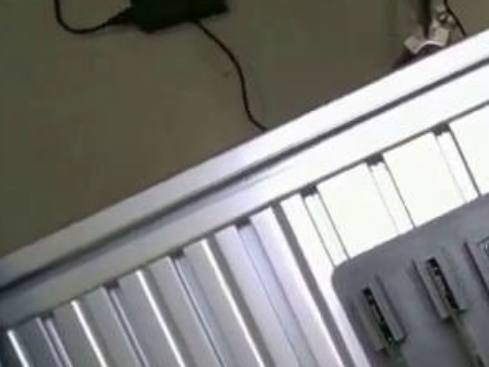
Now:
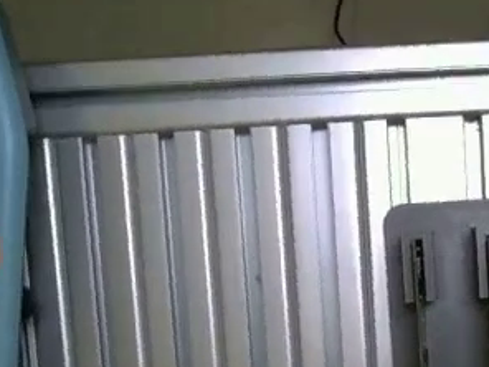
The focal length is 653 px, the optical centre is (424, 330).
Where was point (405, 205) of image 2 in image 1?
[345, 262]
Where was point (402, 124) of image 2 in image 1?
[315, 191]
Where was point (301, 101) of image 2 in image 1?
[217, 208]
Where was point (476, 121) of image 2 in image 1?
[380, 161]
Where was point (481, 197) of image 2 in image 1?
[411, 228]
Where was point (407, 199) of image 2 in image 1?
[345, 255]
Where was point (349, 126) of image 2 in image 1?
[269, 212]
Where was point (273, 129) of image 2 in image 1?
[203, 242]
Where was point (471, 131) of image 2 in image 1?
[380, 172]
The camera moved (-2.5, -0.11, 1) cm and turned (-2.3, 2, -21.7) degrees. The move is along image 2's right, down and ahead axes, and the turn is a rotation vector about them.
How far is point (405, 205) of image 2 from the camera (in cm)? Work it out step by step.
Same point in image 1: (345, 262)
Lens distortion: small
Corrected for the turn = (345, 262) rotated by (2.3, -2, 21.7) degrees = (358, 207)
Disparity in x = 358 - 405 = -47 px
Pixels from centre = 358 - 424 = -66 px
Depth = (focal length * move right - pixels from centre * move ahead) / disparity = (653 * (-2.5) - (-66) * 1) / (-47) = (-1632.5 - (-66)) / (-47) = -1566.5 / (-47) = 33.3 cm
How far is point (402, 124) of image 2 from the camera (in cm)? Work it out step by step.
Same point in image 1: (315, 191)
Lens distortion: small
Corrected for the turn = (315, 191) rotated by (2.3, -2, 21.7) degrees = (356, 128)
Disparity in x = 356 - 402 = -46 px
Pixels from centre = 356 - 424 = -68 px
Depth = (focal length * move right - pixels from centre * move ahead) / disparity = (653 * (-2.5) - (-68) * 1) / (-46) = (-1632.5 - (-68)) / (-46) = -1564.5 / (-46) = 34.0 cm
